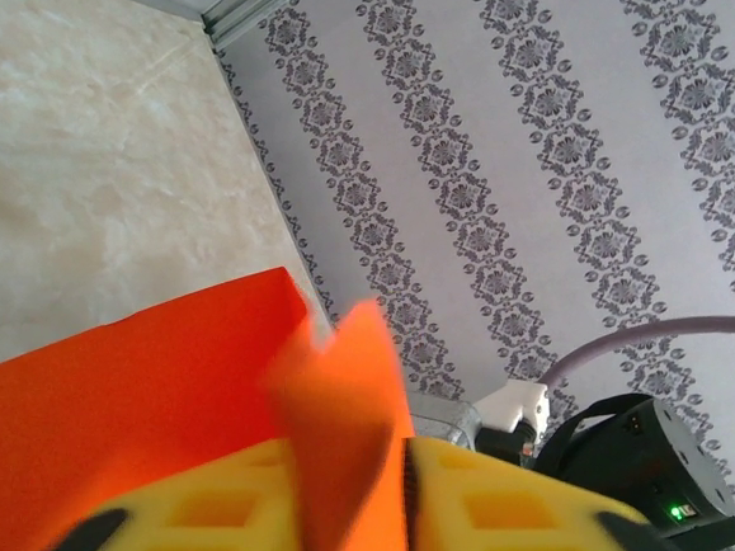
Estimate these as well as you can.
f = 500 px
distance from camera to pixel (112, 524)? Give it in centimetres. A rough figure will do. 6 cm.
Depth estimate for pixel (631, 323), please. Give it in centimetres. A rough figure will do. 59 cm.
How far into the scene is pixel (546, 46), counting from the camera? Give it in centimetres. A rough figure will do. 57 cm.
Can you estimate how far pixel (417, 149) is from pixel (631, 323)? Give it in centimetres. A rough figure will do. 34 cm.
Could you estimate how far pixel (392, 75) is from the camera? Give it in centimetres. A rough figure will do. 64 cm.
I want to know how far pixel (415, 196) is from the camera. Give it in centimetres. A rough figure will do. 66 cm.
